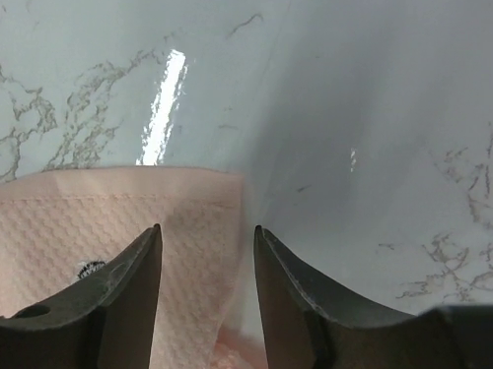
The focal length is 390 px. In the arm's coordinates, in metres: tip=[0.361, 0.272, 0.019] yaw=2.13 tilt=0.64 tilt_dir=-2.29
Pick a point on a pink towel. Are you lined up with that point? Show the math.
Pink towel: pixel (21, 240)
Spot straight below the gripper: (209, 233)
Offset right in the image: about -0.080 m
Offset up in the image: about -0.007 m
Image right, in the arm's axes = (cos(yaw), sin(yaw)) = (cos(2.13), sin(2.13)) = (-0.531, 0.848)
Image up, in the arm's axes = (-sin(yaw), cos(yaw)) = (-0.848, -0.531)
Move = offset right * image right + offset up * image up = -0.080 * (-0.531, 0.848) + (-0.007) * (-0.848, -0.531) = (0.048, -0.064) m
New position = tip + move = (0.361, 0.272) + (0.048, -0.064) = (0.409, 0.208) m
Distance to move = sqrt(0.048^2 + (-0.064)^2) = 0.080 m
Lined up (within 0.02 m)? 0.080 >= 0.02, so no
